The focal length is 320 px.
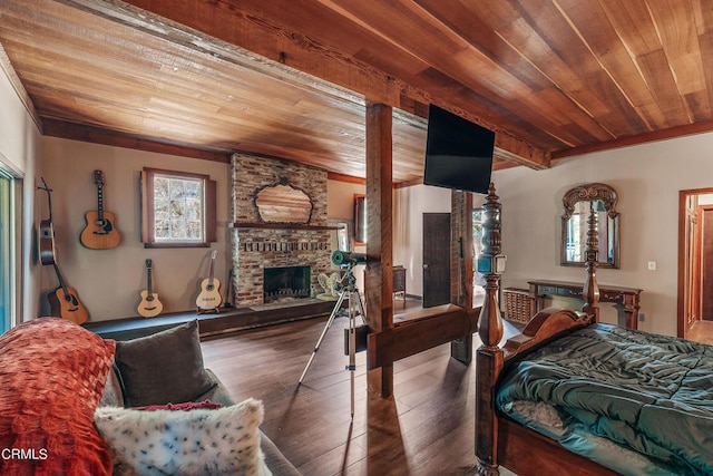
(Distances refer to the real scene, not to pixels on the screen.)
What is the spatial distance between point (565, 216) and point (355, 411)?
160 inches

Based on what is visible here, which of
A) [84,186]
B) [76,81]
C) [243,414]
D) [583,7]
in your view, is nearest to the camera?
[243,414]

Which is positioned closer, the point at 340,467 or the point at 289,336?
the point at 340,467

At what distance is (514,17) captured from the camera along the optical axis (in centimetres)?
187

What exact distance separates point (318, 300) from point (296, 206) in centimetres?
167

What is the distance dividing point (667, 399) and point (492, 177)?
4489 millimetres

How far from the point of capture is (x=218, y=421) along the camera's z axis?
853 millimetres

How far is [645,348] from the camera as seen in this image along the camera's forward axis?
6.93 feet

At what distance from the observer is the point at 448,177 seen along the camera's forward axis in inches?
110

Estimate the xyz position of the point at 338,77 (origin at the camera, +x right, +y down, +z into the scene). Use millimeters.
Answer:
(-127, -1107, 2230)

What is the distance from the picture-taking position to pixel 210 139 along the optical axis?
4383 mm

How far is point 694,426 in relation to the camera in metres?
1.22

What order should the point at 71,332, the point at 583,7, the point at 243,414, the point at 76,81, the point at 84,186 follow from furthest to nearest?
the point at 84,186 > the point at 76,81 > the point at 583,7 > the point at 71,332 > the point at 243,414

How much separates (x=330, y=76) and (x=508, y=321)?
456 centimetres

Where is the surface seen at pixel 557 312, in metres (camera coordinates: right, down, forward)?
(1.46, 0.54, 2.35)

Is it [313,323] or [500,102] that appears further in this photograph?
[313,323]

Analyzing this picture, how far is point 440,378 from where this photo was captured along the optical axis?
10.1ft

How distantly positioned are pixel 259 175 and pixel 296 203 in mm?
792

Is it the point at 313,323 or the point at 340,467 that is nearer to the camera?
the point at 340,467

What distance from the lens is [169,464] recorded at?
2.66 feet

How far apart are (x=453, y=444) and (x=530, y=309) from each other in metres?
3.35

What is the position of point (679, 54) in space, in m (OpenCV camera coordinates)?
(2.29, -1.30, 2.29)

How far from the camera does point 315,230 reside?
231 inches
